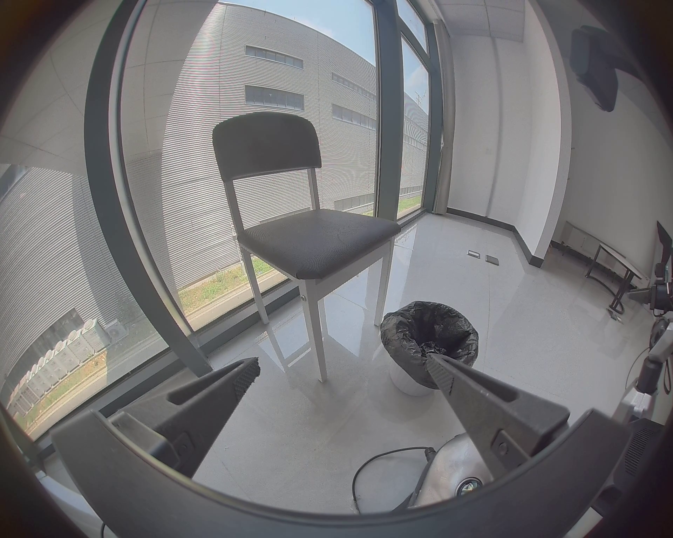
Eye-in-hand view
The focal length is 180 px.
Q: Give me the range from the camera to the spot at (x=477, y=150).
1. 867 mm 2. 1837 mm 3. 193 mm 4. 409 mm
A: 2.
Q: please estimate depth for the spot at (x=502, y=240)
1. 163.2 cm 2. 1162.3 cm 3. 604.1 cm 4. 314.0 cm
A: 1.
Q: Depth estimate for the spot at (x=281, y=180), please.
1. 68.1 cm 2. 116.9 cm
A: 1.
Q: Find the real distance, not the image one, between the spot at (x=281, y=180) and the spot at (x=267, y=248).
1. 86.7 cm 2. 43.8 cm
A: 2.
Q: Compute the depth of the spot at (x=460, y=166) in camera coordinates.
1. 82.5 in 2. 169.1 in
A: 1.
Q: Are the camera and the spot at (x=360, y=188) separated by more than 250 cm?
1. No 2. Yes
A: 1.
